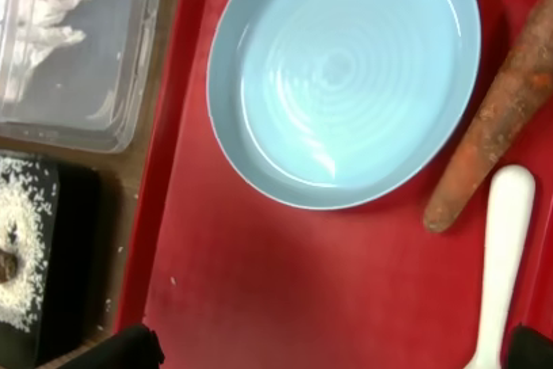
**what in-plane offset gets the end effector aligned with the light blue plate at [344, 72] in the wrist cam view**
right by 0.3 inches, up by 0.8 inches

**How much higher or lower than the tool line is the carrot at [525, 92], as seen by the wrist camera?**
up by 1.0 inches

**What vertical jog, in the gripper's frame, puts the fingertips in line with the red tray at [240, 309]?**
down by 5.5 inches

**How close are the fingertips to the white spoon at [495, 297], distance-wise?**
6.4 inches

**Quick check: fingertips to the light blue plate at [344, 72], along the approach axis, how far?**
8.5 inches

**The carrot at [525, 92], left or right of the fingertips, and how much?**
right by 3.7 inches

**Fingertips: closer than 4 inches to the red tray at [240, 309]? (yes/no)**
no

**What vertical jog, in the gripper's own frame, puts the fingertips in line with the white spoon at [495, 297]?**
down by 3.1 inches

